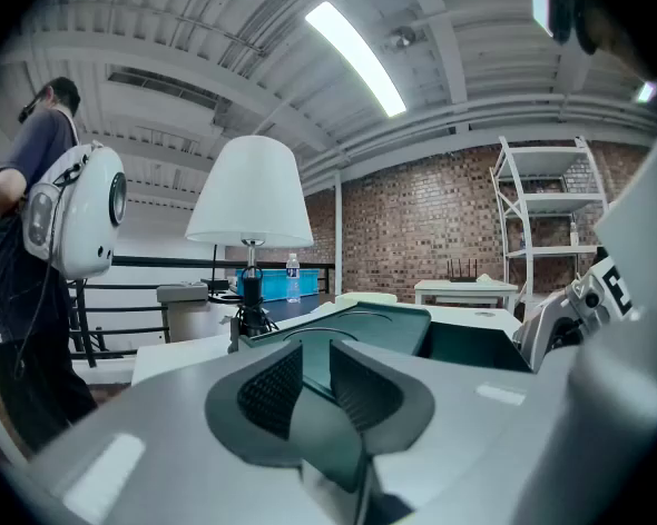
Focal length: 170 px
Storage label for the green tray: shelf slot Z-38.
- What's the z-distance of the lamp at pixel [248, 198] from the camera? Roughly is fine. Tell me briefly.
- 0.2 metres from the camera.
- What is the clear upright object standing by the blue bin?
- It is a clear plastic bottle.
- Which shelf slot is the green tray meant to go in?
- The green tray is meant to go in shelf slot Z-38.
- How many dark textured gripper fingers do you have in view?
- There are two dark textured gripper fingers in view.
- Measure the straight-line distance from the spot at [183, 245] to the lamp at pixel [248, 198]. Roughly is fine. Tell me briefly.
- approx 5.2 metres
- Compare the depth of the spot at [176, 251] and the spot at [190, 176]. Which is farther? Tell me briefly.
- That would be the spot at [176, 251].
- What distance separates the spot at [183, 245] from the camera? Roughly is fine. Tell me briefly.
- Approximately 3.7 metres.
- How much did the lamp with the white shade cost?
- I can't tell what the lamp cost from the photo.
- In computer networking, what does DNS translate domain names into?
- IP addresses
